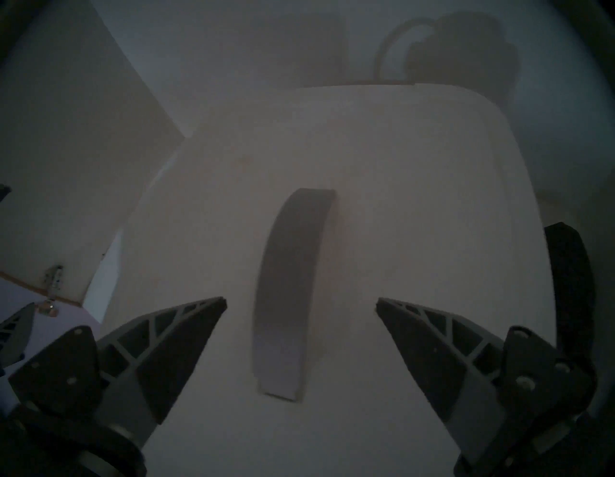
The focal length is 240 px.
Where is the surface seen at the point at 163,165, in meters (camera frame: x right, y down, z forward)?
(-0.384, -0.191, 0.603)

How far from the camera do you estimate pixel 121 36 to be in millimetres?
354

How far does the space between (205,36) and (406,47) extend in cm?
31.8

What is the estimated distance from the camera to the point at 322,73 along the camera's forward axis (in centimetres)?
34.2

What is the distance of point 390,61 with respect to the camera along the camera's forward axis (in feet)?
0.942

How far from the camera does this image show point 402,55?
10.78 inches

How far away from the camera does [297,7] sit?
0.260 meters

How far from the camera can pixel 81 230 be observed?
0.441 metres

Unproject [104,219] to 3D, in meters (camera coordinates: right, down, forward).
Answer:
(-0.469, -0.038, 0.488)

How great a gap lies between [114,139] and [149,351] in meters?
0.606

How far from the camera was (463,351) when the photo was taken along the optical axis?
0.068 m

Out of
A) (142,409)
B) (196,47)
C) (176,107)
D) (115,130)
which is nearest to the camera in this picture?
(142,409)

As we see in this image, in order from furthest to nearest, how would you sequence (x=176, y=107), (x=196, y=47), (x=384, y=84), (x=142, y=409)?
(x=176, y=107) → (x=196, y=47) → (x=384, y=84) → (x=142, y=409)

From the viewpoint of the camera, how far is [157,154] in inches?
22.75

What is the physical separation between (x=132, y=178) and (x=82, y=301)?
324mm

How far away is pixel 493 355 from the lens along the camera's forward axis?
57mm

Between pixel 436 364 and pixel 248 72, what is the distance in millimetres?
471

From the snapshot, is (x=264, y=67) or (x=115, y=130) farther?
(x=115, y=130)

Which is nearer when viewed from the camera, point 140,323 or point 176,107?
point 140,323

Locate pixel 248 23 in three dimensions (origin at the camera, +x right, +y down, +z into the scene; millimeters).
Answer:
(-83, -314, 297)

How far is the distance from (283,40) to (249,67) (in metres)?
0.087

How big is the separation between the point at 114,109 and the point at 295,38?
430mm

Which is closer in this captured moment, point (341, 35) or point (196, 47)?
point (341, 35)
